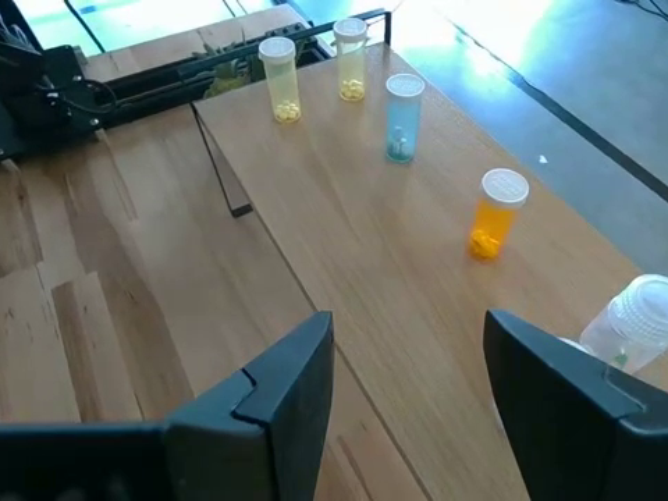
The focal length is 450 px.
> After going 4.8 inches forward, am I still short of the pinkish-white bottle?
no
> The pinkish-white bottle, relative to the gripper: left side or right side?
right
